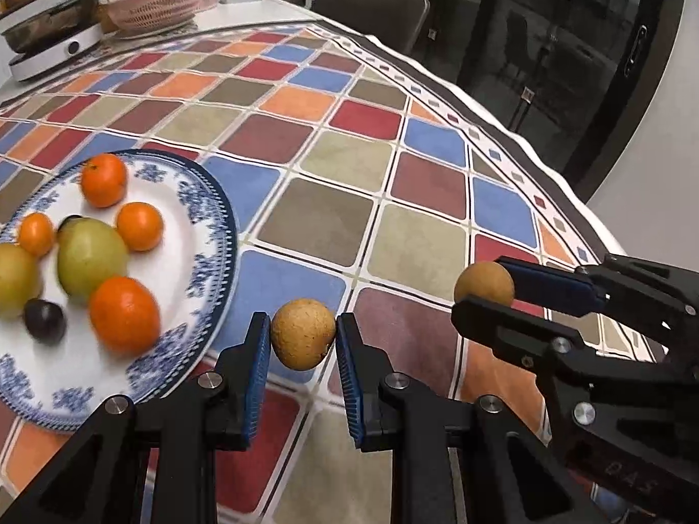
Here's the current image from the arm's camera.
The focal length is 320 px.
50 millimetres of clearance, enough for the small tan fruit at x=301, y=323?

yes

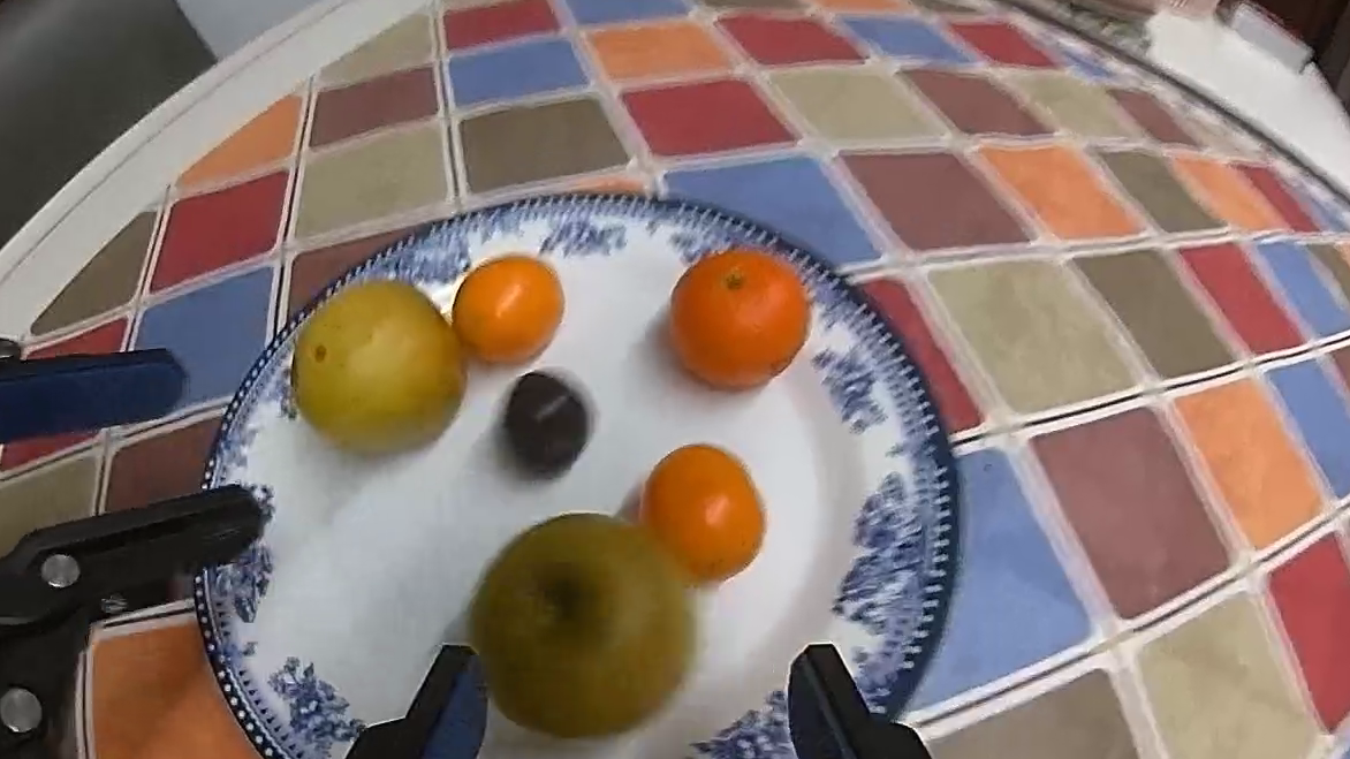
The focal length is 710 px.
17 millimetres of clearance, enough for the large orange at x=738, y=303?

no

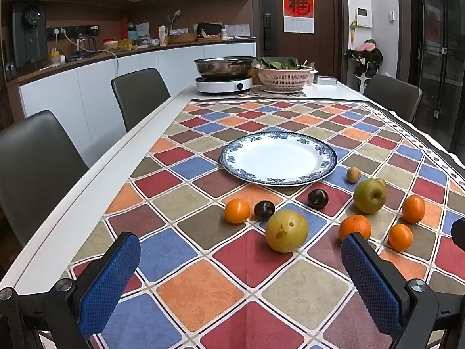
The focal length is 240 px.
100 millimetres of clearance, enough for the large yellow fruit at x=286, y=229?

yes

